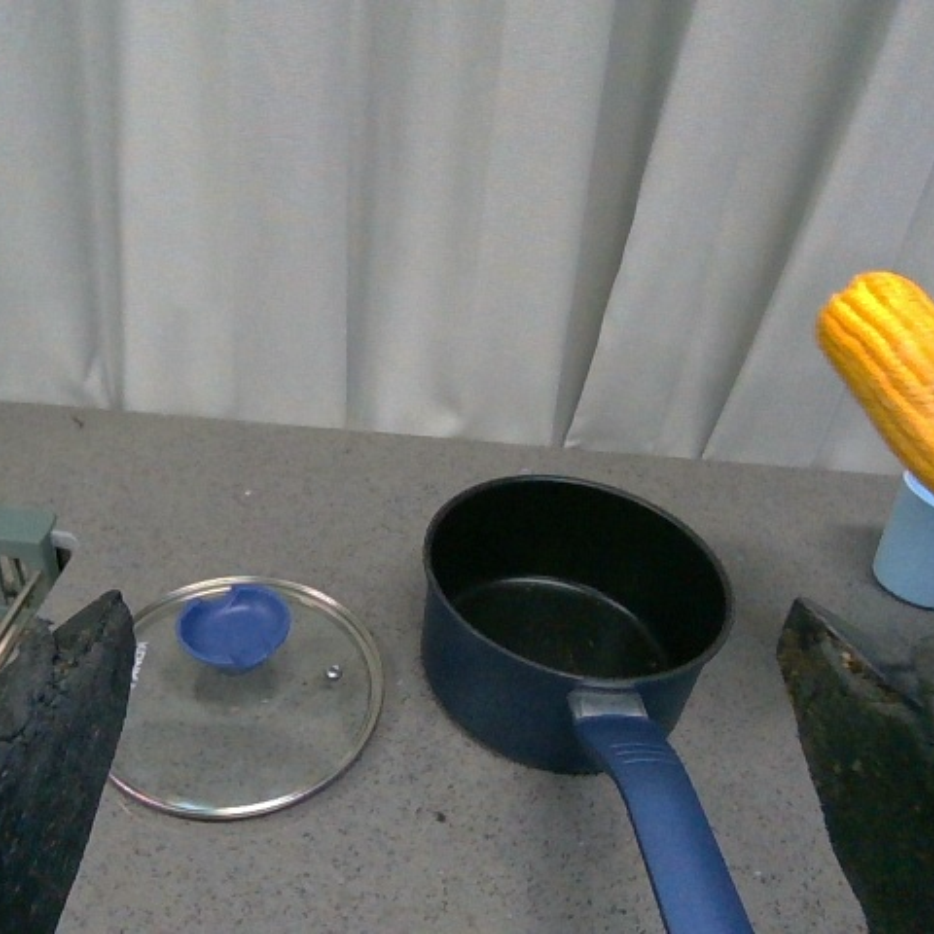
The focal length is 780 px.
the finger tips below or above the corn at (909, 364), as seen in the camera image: below
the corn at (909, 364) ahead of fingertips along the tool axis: 23.0 centimetres
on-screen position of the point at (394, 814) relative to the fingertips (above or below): below
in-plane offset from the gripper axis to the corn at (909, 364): 21.7 centimetres to the right, 5.5 centimetres down
